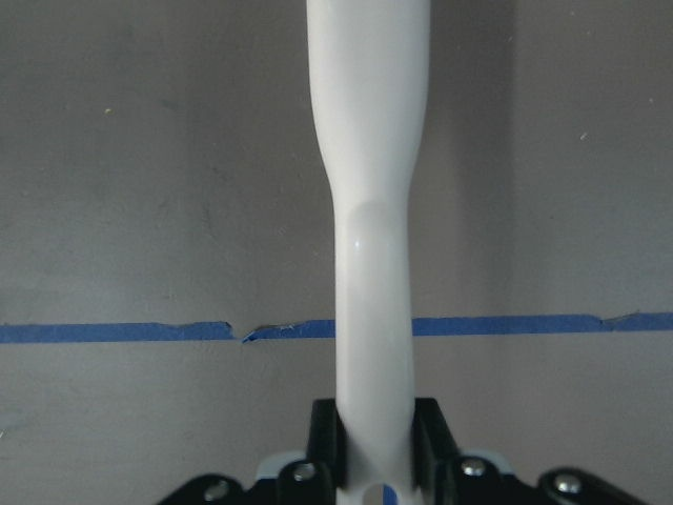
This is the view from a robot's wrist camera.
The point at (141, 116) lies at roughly 23.3 centimetres from the camera.
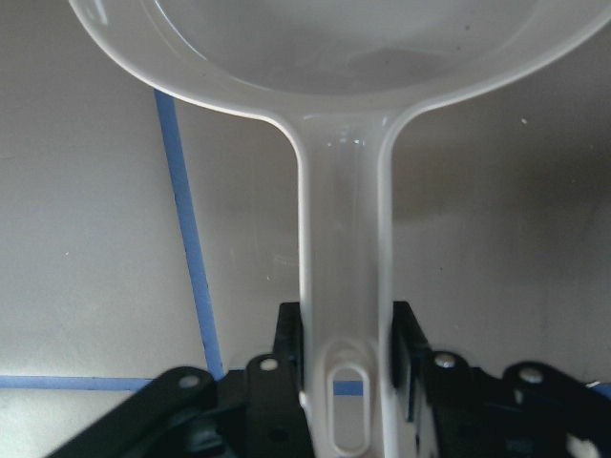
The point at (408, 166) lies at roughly 22.3 centimetres from the camera.
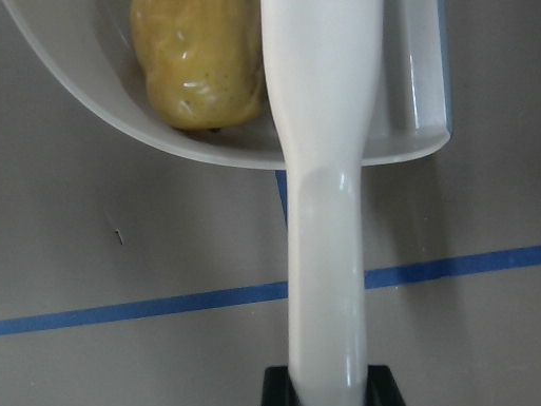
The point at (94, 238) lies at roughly 27.9 centimetres from the camera.
